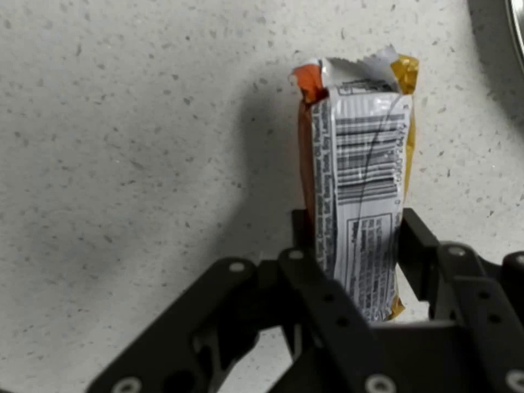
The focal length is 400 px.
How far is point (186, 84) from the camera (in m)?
0.183
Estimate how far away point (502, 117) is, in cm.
19.0
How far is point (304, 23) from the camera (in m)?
0.174
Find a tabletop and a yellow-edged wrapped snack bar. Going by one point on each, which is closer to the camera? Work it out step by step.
Tabletop: pixel (91, 164), depth ≈ 19.6 cm
Yellow-edged wrapped snack bar: pixel (370, 158), depth ≈ 13.8 cm
Comparison: 13.8 < 19.6
Closer to the camera: yellow-edged wrapped snack bar
